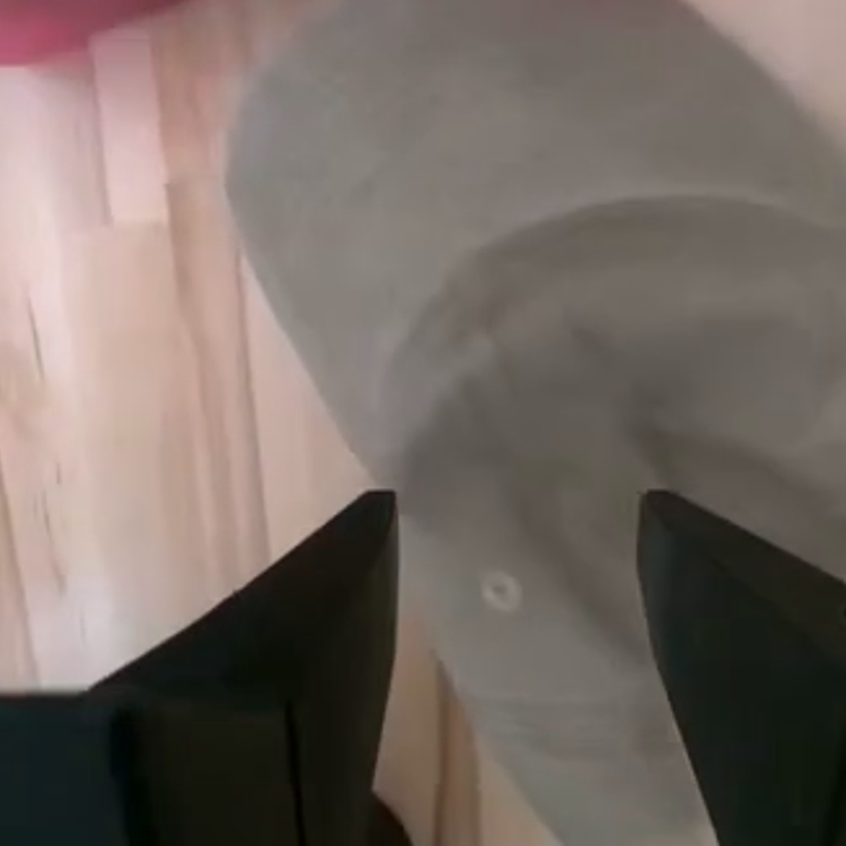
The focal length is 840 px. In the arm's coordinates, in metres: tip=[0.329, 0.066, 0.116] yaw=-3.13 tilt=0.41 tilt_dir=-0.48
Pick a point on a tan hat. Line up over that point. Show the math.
Tan hat: pixel (650, 358)
Going straight down, the gripper lands at: (622, 427)
Offset right in the picture ≈ 0.005 m
Offset up in the picture ≈ 0.014 m
Picture right, in the arm's axes = (cos(yaw), sin(yaw)) = (cos(-3.13), sin(-3.13)) = (-1.000, -0.012)
Picture up, in the arm's axes = (-sin(yaw), cos(yaw)) = (0.012, -1.000)
Move = offset right × picture right + offset up × picture up = 0.005 × (-1.000, -0.012) + 0.014 × (0.012, -1.000) = (-0.005, -0.014) m
New position = tip + move = (0.329, 0.066) + (-0.005, -0.014) = (0.324, 0.052) m
Distance to move = √((-0.005)² + (-0.014)²) = 0.015 m
Lined up before moving (within 0.02 m)? 0.015 < 0.02, so yes
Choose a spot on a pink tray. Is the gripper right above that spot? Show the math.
Pink tray: pixel (1, 9)
Going straight down, the gripper lands at: (622, 427)
Offset right in the picture ≈ -0.160 m
Offset up in the picture ≈ 0.100 m
Picture right, in the arm's axes = (cos(yaw), sin(yaw)) = (cos(-3.13), sin(-3.13)) = (-1.000, -0.012)
Picture up, in the arm's axes = (-sin(yaw), cos(yaw)) = (0.012, -1.000)
Move = offset right × picture right + offset up × picture up = -0.160 × (-1.000, -0.012) + 0.100 × (0.012, -1.000) = (0.161, -0.098) m
New position = tip + move = (0.329, 0.066) + (0.161, -0.098) = (0.490, -0.032) m
Distance to move = √(0.161² + (-0.098)²) = 0.188 m
Lined up (within 0.02 m)? 0.188 ≥ 0.02, so no
